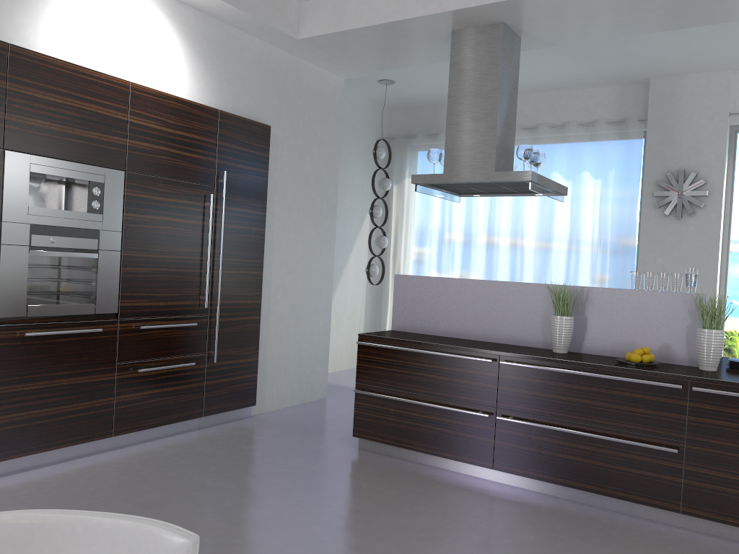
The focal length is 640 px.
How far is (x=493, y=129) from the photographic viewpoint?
4.72 meters

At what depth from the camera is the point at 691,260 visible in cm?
652

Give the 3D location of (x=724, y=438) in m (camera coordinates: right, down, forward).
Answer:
(1.89, 0.86, 3.41)

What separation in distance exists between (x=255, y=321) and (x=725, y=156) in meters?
4.87

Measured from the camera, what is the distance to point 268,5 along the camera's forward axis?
500 centimetres

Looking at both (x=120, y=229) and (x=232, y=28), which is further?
(x=232, y=28)

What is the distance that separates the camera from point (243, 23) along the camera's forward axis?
16.5 ft

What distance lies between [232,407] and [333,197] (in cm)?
229

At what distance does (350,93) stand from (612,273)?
12.4 ft

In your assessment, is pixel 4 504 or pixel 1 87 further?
pixel 1 87

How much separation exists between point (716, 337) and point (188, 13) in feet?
13.7

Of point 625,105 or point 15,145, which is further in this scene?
point 625,105

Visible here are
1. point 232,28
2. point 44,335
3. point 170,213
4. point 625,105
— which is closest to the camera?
point 44,335

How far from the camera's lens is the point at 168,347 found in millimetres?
4678

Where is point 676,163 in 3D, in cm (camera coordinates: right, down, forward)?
(317, -117, 661)

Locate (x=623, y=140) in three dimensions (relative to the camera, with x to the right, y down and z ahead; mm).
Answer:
(2762, -1489, 6967)

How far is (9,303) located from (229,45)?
2.61 m

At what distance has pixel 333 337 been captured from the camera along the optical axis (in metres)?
7.96

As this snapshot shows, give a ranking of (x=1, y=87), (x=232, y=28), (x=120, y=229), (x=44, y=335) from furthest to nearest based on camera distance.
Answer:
(x=232, y=28) > (x=120, y=229) > (x=44, y=335) > (x=1, y=87)

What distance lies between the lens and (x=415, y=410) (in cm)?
444

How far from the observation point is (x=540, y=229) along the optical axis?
7.42 meters

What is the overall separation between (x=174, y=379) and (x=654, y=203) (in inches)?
200

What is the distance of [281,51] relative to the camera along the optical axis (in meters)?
5.60
